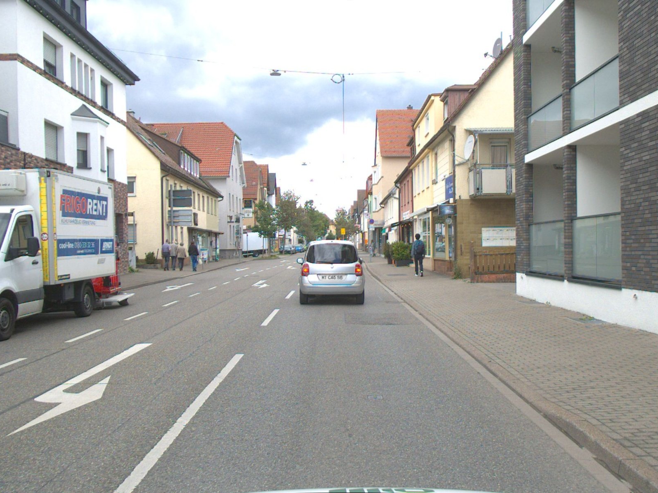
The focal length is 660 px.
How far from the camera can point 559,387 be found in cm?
702

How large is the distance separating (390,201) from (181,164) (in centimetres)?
1812

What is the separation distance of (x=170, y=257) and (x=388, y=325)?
27376mm

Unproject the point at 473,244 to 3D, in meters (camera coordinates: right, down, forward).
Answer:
(5.11, -0.08, 23.41)

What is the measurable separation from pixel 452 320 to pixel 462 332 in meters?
1.77

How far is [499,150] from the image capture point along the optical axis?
85.8 ft

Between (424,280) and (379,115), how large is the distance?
4901 cm

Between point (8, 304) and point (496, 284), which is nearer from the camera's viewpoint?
point (8, 304)

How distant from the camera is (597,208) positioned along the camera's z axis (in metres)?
13.7

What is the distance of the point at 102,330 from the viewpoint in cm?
1307

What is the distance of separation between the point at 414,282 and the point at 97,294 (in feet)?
42.3

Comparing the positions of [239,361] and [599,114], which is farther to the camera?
[599,114]

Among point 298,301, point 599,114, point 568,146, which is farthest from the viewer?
point 298,301

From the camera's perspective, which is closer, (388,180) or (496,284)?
(496,284)

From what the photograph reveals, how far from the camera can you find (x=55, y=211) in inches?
510

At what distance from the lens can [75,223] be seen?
1386 centimetres

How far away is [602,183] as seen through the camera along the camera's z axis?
13762 millimetres

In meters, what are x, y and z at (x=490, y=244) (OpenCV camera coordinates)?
(6.31, -0.07, 25.78)

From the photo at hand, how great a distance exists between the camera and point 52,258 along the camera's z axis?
507 inches

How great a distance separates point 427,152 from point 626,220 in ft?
71.6

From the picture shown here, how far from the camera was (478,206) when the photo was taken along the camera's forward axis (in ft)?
84.8

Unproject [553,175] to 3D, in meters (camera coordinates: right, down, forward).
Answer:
(5.97, -1.79, 17.50)

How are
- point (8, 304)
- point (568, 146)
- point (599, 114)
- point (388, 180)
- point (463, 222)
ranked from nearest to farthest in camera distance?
point (8, 304) → point (599, 114) → point (568, 146) → point (463, 222) → point (388, 180)
